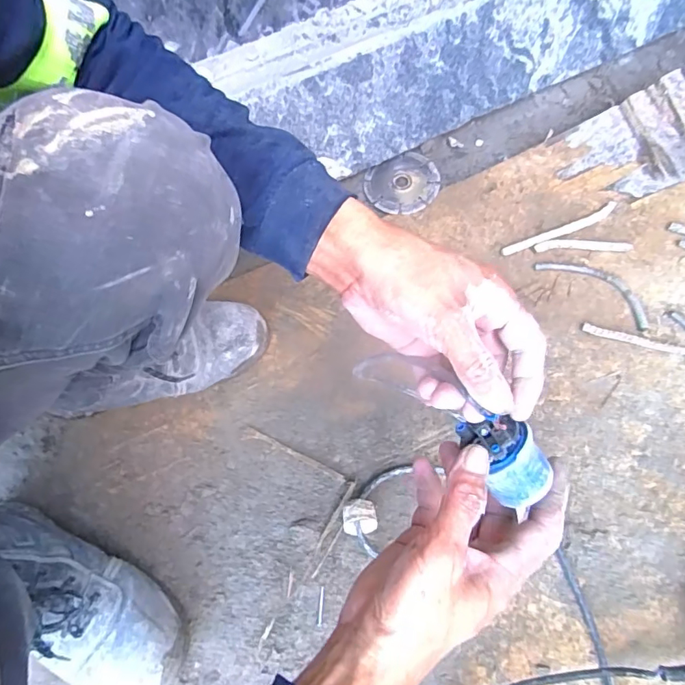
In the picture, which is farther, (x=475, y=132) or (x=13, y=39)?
(x=475, y=132)

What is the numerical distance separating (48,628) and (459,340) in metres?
0.481

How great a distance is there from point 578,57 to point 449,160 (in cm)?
25.2

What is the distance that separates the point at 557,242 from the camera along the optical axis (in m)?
0.662

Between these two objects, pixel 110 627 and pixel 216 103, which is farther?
pixel 110 627

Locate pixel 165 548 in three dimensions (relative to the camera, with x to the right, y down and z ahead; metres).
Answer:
(-0.206, 0.239, 0.572)

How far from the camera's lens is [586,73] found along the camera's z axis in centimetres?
76.4

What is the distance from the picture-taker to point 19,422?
0.381m

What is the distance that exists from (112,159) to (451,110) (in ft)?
2.066

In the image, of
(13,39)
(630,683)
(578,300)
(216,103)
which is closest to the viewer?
(13,39)

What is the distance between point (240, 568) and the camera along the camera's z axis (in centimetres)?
55.4

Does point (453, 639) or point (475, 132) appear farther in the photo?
point (475, 132)

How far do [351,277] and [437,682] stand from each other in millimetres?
428

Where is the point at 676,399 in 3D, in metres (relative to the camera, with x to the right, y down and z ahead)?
(0.389, 0.066, 0.571)

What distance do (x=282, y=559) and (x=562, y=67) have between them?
0.794 meters

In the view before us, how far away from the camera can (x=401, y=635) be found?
0.258 m

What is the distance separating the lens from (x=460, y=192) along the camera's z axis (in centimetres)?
71.4

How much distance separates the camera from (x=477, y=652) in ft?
1.629

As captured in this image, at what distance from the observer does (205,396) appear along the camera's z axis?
0.627m

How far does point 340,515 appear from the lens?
556 millimetres

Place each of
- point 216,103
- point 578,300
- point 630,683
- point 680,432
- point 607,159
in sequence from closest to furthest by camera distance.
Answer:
point 216,103, point 630,683, point 680,432, point 578,300, point 607,159

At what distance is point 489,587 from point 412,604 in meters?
0.050

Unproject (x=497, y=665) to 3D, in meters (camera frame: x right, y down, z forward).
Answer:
(0.154, 0.321, 0.488)
